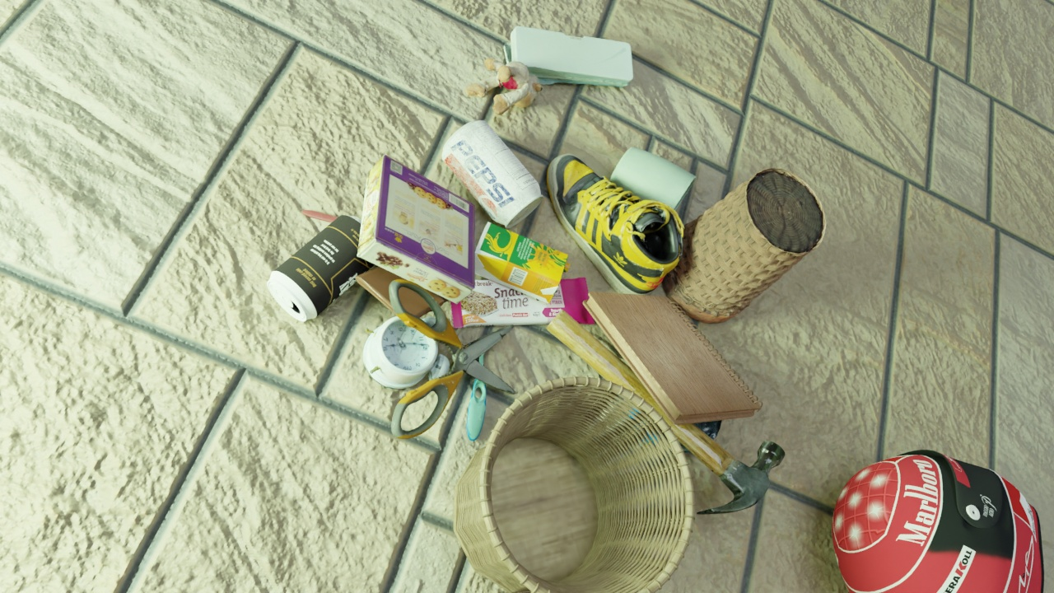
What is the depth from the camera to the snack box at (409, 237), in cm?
92.5
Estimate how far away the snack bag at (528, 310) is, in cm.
99.7
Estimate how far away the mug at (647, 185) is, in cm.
110.9
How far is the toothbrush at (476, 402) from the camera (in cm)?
93.3
